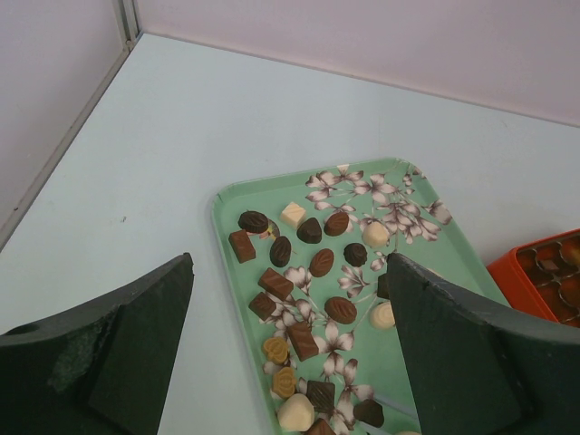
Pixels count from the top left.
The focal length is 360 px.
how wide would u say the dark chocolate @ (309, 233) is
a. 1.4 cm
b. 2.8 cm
b
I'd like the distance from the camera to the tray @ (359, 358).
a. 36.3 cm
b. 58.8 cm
a
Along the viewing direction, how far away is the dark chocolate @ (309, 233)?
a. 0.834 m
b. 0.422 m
b
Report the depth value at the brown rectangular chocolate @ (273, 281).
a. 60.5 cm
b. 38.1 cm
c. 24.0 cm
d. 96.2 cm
b
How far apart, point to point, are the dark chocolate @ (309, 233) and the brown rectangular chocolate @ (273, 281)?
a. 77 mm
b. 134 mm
a
